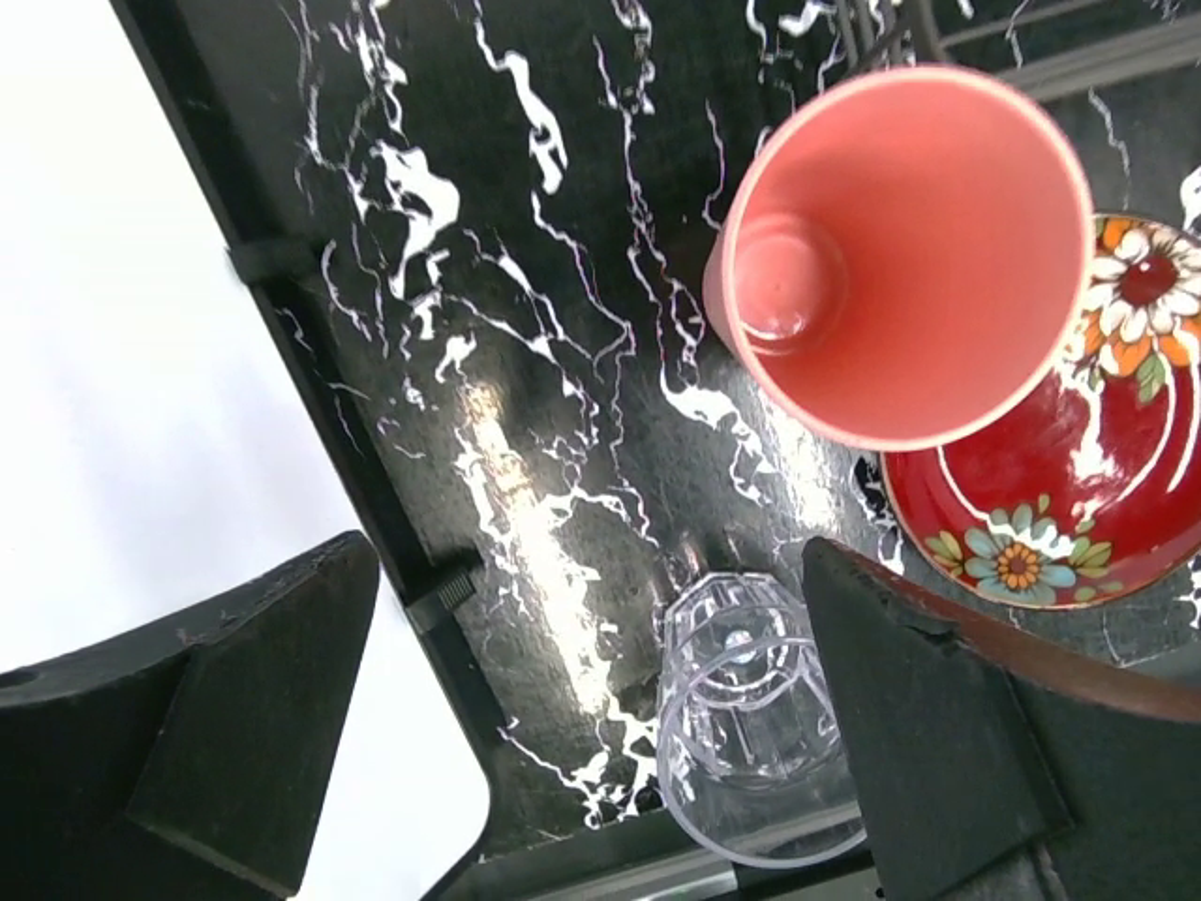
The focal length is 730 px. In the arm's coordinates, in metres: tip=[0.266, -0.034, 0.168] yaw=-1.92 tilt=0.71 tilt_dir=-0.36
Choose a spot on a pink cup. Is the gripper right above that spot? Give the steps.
Pink cup: at (897, 267)
Spot straight below the gripper: (594, 443)
Offset right in the picture ~ 0.099 m
Offset up in the picture ~ 0.069 m
Picture right, in the arm's axes = (cos(yaw), sin(yaw)) = (cos(-1.92), sin(-1.92)) = (-0.342, -0.940)
Picture up, in the arm's axes = (-sin(yaw), cos(yaw)) = (0.940, -0.342)
Move = offset right * picture right + offset up * picture up = 0.099 * (-0.342, -0.940) + 0.069 * (0.940, -0.342) = (0.031, -0.117) m
Goal = tip + move = (0.266, -0.034) + (0.031, -0.117) = (0.297, -0.151) m
Distance to move = sqrt(0.031**2 + (-0.117)**2) = 0.121 m
Lined up (within 0.02 m)? 0.121 >= 0.02, so no
